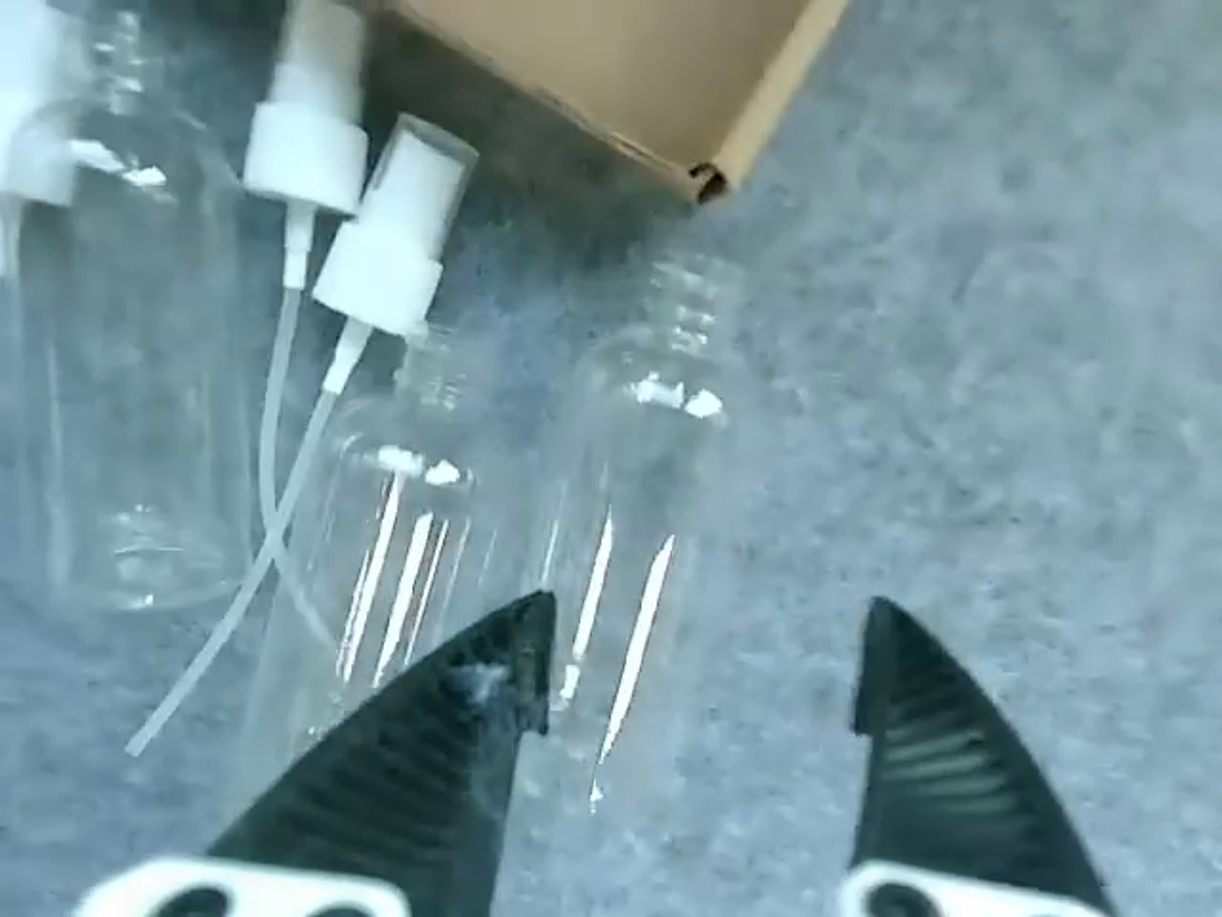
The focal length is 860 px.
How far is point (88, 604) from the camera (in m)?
0.204
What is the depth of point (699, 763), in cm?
21.0
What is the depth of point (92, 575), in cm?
20.3
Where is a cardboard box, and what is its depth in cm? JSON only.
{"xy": [684, 85], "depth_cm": 18.3}
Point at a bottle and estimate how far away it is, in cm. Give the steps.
Location: (125, 272)
Edges: (23, 317), (235, 308)
Size in pixels = √((235 − 23)² + (317 − 308)²) = 212 px
Physical size ≈ 4.8 cm
Depth = focal length × physical size ÷ size in pixels = 860 × 4.8 ÷ 212 = 19.5 cm
